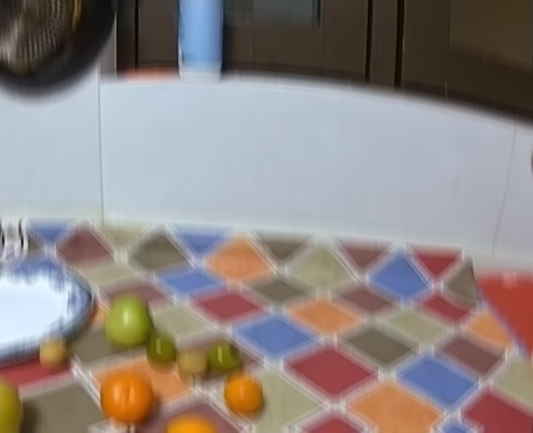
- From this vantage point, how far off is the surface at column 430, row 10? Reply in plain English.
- The surface at column 430, row 10 sits about 0.623 m away.
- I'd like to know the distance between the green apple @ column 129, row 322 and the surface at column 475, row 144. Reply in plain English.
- About 0.519 m, straight-line.
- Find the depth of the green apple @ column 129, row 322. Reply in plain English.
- The green apple @ column 129, row 322 sits about 0.389 m away.
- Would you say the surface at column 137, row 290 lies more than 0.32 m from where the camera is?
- yes
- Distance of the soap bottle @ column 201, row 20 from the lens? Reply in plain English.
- The soap bottle @ column 201, row 20 sits about 0.569 m away.
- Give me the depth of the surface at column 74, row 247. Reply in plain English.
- I'd say 0.609 m.
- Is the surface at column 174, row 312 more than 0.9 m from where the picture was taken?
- no
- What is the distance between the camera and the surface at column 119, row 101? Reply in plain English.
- That's 0.592 m.
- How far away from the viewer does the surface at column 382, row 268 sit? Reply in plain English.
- About 0.610 m.
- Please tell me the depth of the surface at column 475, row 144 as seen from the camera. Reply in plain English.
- I'd estimate 0.614 m.
